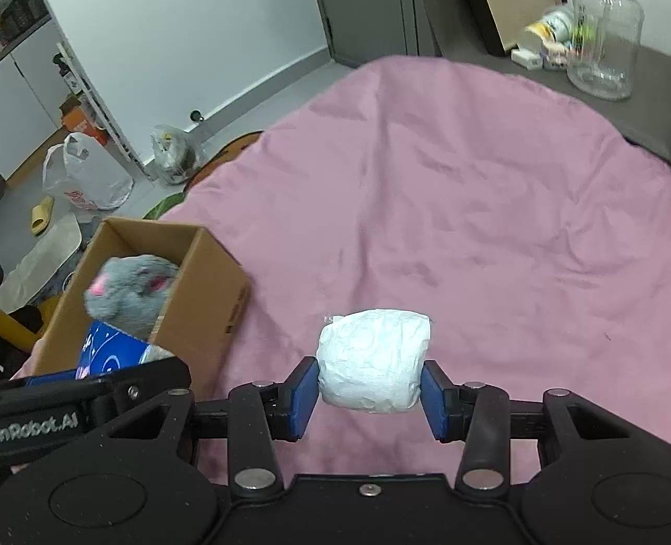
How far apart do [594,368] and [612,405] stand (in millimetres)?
34

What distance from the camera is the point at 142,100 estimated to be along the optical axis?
3.710ft

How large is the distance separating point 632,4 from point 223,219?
0.64 metres

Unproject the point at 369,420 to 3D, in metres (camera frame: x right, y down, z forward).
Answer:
(0.024, 0.110, 0.274)

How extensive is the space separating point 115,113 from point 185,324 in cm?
118.0

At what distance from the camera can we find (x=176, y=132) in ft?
3.83

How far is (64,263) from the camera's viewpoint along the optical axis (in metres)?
1.19

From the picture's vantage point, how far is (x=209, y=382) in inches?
12.43

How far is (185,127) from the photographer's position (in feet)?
4.28

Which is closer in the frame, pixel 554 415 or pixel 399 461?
pixel 554 415

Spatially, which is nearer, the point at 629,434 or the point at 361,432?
the point at 629,434

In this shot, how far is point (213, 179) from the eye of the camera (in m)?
0.48

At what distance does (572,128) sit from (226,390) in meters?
0.46

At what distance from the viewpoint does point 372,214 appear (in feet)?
1.25

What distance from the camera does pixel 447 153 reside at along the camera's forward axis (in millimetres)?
399

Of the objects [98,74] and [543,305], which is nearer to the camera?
[543,305]

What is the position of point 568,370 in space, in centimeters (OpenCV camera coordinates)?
(17.5, 7.6, 25.1)

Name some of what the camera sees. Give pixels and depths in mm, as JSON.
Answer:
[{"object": "pack", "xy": [109, 349], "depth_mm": 165}, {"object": "cover", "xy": [515, 222], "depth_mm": 338}]
